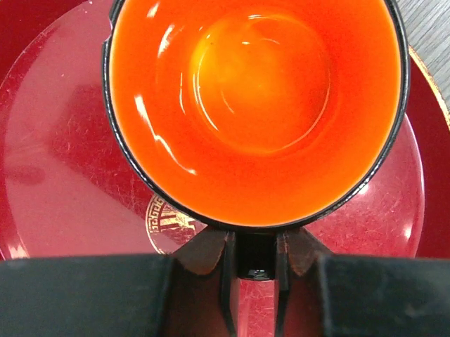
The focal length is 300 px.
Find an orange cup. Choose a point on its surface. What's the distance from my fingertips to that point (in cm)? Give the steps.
Where the fingertips would meet: pixel (255, 206), depth ≈ 14.9 cm
Orange cup: pixel (255, 87), depth ≈ 12.8 cm
Ahead = object depth - fingertip depth = 12.8 - 14.9 = -2.1 cm
Right of the fingertips ≈ 0.0 cm
Down from the fingertips ≈ -5.3 cm
Straight-line distance = √(ahead² + right² + down²) = √((-2.1)² + 0.0² + (-5.3)²) = 5.7 cm
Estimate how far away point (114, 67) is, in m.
0.088
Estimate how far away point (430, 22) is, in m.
0.159
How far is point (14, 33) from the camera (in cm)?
15.3
